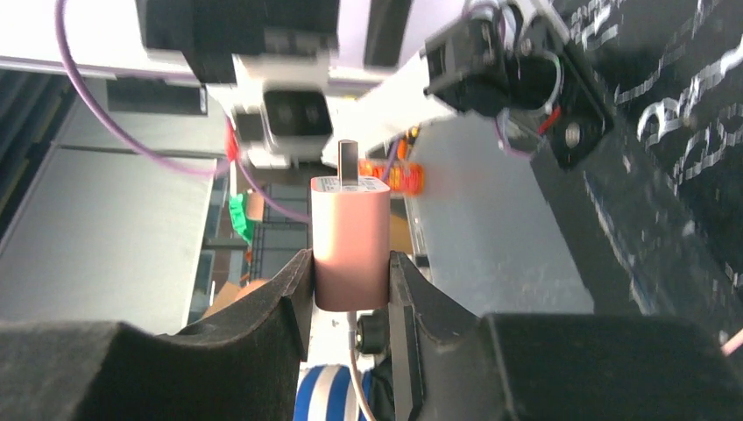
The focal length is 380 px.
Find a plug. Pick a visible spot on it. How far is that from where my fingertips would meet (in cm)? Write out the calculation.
Where the fingertips would meet: at (352, 259), depth ~ 14.9 cm
Plug: at (349, 197), depth ~ 12.4 cm
Forward = object depth - fingertip depth = 12.4 - 14.9 = -2.5 cm
Right of the fingertips ~ 0.0 cm
Down from the fingertips ~ -2.3 cm
Total distance = sqrt(forward**2 + right**2 + down**2) = sqrt((-2.5)**2 + 0.0**2 + (-2.3)**2) = 3.4 cm
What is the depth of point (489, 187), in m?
0.56
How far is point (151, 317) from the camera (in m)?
2.31
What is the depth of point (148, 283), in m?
2.40
